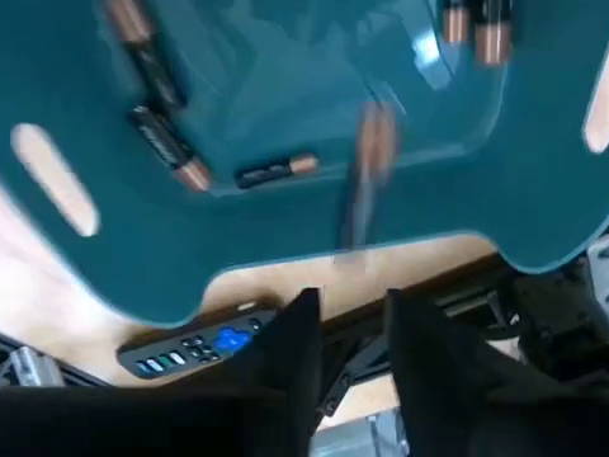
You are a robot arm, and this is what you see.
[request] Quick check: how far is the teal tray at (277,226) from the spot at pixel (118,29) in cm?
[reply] 11.5 cm
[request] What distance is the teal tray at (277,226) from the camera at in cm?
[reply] 22.4 cm
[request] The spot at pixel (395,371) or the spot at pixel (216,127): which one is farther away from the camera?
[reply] The spot at pixel (216,127)
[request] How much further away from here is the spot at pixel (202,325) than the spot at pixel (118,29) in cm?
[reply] 13.4 cm
